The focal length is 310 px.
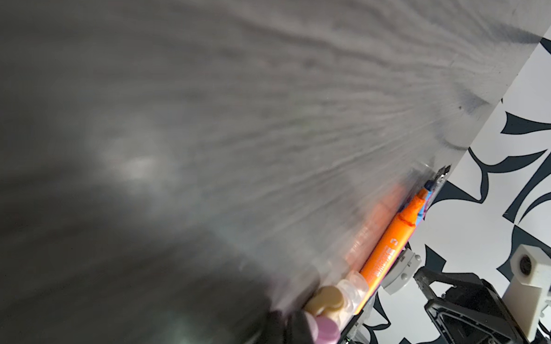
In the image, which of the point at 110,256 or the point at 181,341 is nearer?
the point at 110,256

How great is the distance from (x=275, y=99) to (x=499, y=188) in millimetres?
816

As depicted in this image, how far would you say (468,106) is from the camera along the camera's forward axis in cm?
21.4

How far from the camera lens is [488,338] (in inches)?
12.78

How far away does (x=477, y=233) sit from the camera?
72.8 centimetres

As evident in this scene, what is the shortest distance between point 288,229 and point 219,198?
0.03 metres

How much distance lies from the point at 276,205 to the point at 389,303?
98.1cm

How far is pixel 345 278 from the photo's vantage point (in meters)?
0.20

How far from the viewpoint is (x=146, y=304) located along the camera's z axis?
0.139 feet

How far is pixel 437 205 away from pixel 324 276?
74.2 centimetres

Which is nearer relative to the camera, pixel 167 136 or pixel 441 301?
pixel 167 136

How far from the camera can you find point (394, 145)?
103 millimetres

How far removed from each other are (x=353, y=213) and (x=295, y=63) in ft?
0.28

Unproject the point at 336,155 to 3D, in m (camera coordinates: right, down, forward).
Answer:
(0.013, -0.003, 0.066)

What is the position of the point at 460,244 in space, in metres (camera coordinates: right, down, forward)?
(0.450, 0.162, 0.757)

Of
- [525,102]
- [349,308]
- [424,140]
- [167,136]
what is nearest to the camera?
[167,136]

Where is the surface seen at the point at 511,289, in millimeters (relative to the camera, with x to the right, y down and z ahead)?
(266, 123, 352)

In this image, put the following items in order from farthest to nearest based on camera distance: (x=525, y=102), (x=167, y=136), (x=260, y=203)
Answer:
(x=525, y=102) → (x=260, y=203) → (x=167, y=136)

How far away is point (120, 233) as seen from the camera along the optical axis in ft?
0.10

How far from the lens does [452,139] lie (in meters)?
0.26

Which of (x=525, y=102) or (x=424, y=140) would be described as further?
(x=525, y=102)

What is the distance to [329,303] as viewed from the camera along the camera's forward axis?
0.13 meters

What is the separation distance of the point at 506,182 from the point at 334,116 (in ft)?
2.60
